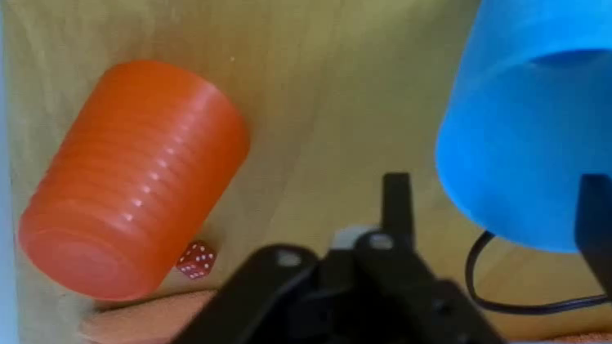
How far from the blue cup at 567,10 is the point at 451,250 (inches)?
Answer:
Roughly 7.9 inches in a straight line.
How far from the point at 46,238 is the point at 229,121 (inches)?
Answer:
Roughly 3.5 inches in a straight line.
How far from the point at 15,69 is the point at 484,177 (inches)?
Answer:
Roughly 9.1 inches in a straight line.
How far from the point at 257,241 is the point at 227,166 (inches)?
Answer:
Roughly 3.4 inches in a straight line.
